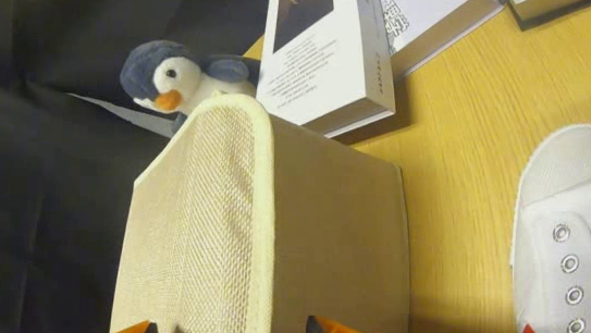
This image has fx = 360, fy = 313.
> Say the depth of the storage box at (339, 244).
19.7 centimeters.
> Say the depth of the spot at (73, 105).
95.9 centimeters.
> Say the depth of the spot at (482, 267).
21.0 centimeters.
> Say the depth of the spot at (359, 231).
21.7 centimeters.
